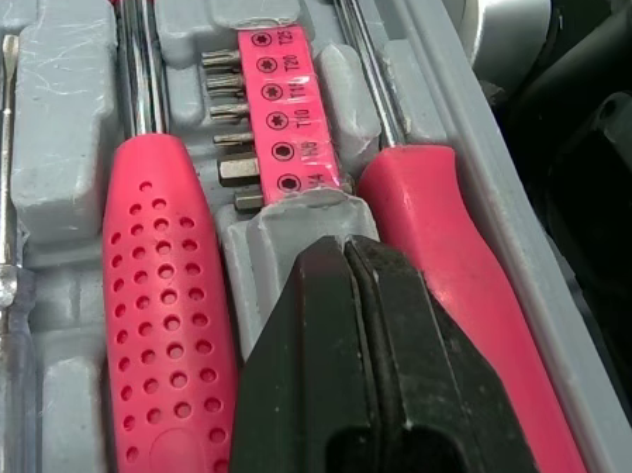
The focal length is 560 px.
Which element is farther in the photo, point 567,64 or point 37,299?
point 567,64

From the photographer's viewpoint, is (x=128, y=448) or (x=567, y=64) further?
(x=567, y=64)

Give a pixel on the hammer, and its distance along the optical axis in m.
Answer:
(148, 282), 0.095 m

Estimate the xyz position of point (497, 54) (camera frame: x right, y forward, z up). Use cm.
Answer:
(8.4, 25.4, 8.4)

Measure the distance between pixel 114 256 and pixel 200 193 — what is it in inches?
0.79

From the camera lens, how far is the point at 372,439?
0.194 feet

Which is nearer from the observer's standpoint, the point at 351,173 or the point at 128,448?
the point at 128,448

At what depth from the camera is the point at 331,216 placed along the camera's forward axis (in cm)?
10.6

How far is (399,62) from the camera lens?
0.125 m

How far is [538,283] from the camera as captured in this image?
0.335 feet

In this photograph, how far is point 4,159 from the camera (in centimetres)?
10.7

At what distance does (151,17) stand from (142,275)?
0.065 m

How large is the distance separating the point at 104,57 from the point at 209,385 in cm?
7.4

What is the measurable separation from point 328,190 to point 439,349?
48mm

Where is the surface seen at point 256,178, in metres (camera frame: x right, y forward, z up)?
(-0.012, 0.113, 0.012)

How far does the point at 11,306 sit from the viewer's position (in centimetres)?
9.8

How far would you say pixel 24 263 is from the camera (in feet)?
0.341

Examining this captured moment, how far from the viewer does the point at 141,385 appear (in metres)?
0.089
